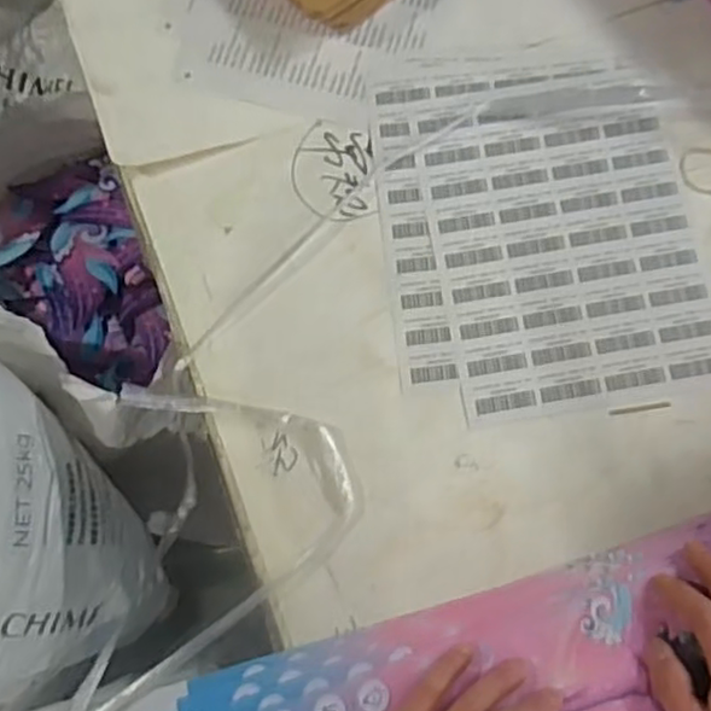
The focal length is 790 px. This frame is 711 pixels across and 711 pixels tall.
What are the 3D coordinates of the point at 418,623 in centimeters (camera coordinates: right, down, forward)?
(4.5, 18.1, 52.1)

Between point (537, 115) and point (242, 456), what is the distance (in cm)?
36.4

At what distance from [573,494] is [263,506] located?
0.223m

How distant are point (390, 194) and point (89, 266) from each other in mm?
401

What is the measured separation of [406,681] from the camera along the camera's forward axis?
48.4cm

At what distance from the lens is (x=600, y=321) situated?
59.1 cm

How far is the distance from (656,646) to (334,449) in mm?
250

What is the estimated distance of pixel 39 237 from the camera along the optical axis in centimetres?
92.2

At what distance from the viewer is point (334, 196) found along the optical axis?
64.0 cm

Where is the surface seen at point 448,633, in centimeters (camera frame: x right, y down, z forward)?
(6.3, 18.3, 50.6)

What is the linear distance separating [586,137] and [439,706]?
1.480ft

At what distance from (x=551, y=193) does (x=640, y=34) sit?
0.172 metres

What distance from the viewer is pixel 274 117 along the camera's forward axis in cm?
66.5

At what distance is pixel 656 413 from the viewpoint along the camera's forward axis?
565mm

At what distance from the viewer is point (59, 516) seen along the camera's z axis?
0.728 m

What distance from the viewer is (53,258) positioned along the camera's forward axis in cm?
89.0

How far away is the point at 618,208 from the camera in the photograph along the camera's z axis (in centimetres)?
61.6

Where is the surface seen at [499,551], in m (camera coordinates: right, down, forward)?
(0.103, 0.138, 0.538)
